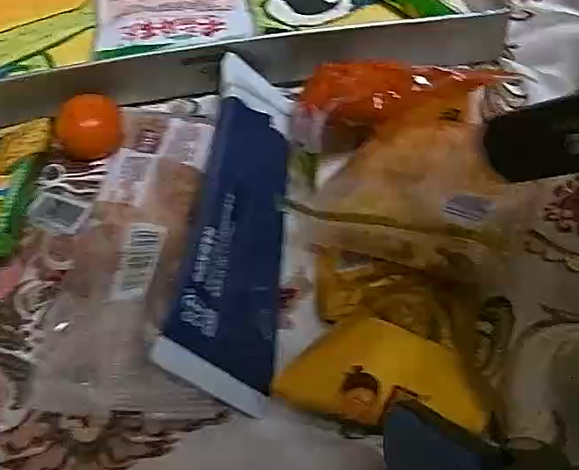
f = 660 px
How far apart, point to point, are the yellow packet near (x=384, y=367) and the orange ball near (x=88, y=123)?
The distance of the yellow packet near (x=384, y=367) from the orange ball near (x=88, y=123) is about 0.192m.
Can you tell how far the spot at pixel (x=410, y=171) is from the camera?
Seen from the camera, the spot at pixel (x=410, y=171) lies at a depth of 0.234m.
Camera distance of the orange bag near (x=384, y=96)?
Measured from the camera, the orange bag near (x=384, y=96) is 0.275m away.
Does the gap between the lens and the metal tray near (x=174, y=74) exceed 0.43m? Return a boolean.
false
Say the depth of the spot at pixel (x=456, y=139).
From the viewpoint of this photo, the spot at pixel (x=456, y=139) is 0.257m away.
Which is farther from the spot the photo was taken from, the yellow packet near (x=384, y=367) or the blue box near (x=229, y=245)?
Depth comparison of the yellow packet near (x=384, y=367) and the blue box near (x=229, y=245): the farther is the blue box.
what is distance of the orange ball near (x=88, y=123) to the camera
From the lens, the orange ball near (x=88, y=123) is about 0.298m away.
